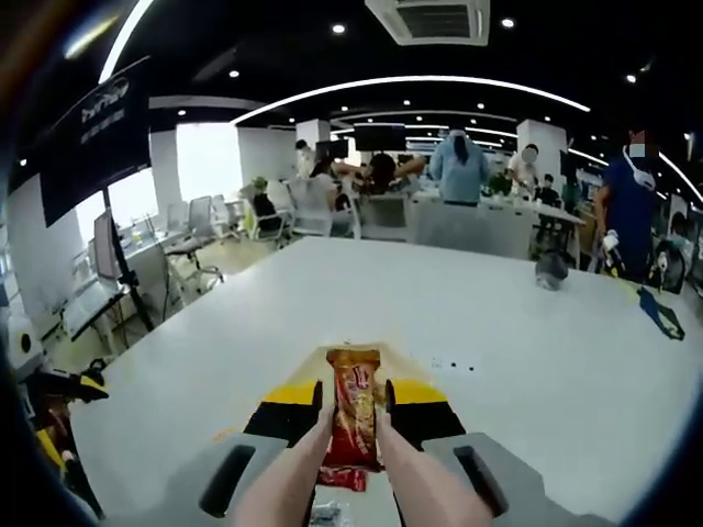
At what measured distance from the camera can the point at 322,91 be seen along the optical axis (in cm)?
310.3

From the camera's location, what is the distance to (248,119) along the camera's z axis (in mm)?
4391

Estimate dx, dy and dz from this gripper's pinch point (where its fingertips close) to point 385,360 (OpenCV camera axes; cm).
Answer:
(3.5, 8.6, 22.4)

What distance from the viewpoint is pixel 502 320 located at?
443 mm

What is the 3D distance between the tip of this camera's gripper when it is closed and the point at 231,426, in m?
0.285

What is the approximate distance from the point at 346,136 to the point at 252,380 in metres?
6.616

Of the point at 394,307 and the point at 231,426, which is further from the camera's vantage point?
the point at 394,307

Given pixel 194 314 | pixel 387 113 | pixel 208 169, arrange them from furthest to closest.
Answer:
1. pixel 387 113
2. pixel 208 169
3. pixel 194 314

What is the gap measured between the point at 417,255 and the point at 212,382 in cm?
72.5

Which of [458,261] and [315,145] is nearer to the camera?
[458,261]

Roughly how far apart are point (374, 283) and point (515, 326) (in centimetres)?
38.4

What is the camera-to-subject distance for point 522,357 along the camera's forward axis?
1.100ft

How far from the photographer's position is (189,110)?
2832mm

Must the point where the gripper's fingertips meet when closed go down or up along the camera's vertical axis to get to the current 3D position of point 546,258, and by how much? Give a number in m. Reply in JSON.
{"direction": "up", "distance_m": 0.098}

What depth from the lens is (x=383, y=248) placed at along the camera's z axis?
2.903 ft

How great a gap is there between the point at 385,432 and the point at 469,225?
97.9 centimetres

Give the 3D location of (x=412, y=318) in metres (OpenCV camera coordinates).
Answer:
(0.121, 0.100, 0.483)

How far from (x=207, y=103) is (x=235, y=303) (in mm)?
4566

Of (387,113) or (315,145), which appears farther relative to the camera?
(387,113)

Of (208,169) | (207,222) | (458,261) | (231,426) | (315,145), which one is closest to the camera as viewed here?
(231,426)

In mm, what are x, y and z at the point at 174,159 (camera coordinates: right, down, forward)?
(-3648, -2262, 3175)

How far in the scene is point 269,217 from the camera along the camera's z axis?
218.2 cm

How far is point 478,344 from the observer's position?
39.0 cm

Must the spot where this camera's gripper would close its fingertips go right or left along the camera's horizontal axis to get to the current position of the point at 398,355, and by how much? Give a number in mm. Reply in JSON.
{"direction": "right", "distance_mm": 56}

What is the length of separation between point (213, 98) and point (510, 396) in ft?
15.942

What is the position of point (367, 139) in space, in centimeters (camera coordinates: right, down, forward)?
(13.3, -153.7, 238.5)

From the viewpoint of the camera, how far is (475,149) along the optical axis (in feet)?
5.589
